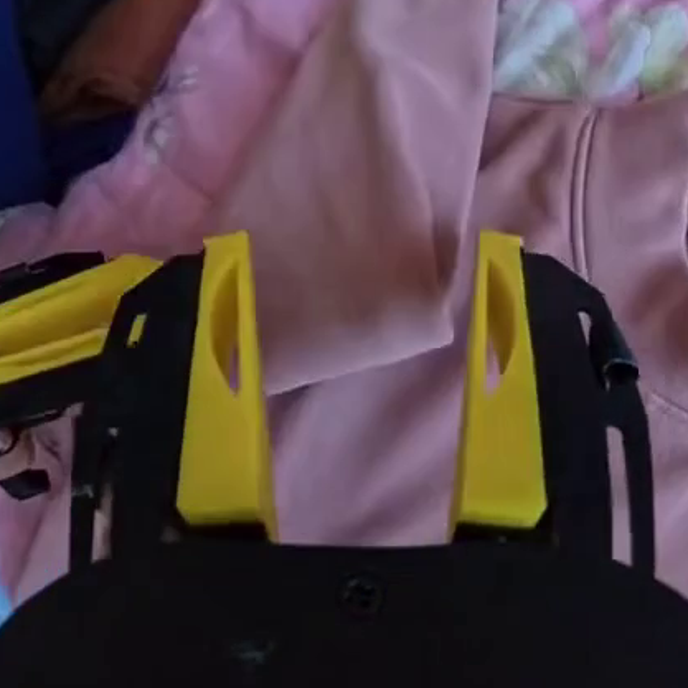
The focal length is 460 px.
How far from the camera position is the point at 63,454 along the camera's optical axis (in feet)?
1.03

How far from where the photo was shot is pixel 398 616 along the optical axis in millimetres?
51

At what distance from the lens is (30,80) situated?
0.25 metres

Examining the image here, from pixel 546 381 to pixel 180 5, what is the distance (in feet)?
1.23

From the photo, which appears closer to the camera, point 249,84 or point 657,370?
point 657,370

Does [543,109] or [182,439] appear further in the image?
[543,109]

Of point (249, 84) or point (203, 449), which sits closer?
point (203, 449)

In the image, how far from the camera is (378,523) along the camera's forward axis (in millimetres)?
237

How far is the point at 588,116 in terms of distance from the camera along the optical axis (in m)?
0.20

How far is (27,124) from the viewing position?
264 mm

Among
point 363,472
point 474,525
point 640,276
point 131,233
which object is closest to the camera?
point 474,525

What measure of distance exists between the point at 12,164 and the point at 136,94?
108 millimetres

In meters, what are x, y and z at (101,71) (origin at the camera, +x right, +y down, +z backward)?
(-0.178, -0.183, -0.266)

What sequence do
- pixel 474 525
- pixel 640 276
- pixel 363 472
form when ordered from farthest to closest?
1. pixel 363 472
2. pixel 640 276
3. pixel 474 525

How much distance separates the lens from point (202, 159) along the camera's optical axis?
285mm

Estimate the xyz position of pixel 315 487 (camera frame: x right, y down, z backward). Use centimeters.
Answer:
(-1.5, 7.7, -24.8)

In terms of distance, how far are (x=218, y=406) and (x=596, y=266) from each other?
18.6 centimetres

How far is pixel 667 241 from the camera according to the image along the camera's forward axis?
172mm

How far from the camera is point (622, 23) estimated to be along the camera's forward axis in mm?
192

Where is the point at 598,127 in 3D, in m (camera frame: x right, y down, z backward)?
(0.127, -0.102, -0.191)

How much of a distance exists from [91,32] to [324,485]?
343mm

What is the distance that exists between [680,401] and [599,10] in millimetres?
222

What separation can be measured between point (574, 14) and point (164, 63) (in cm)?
29.3
